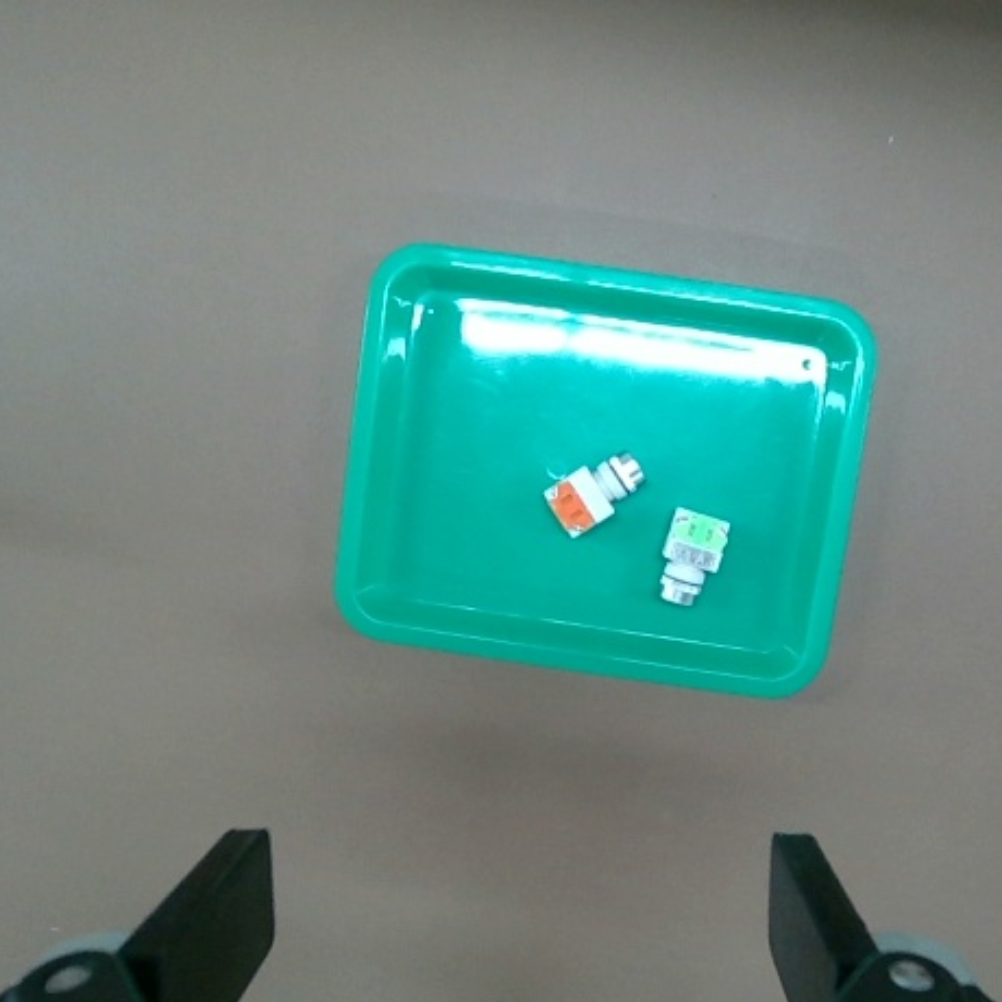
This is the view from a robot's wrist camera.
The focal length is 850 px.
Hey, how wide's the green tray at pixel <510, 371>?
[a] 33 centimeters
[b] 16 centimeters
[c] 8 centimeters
a
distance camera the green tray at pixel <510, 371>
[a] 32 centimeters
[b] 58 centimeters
b
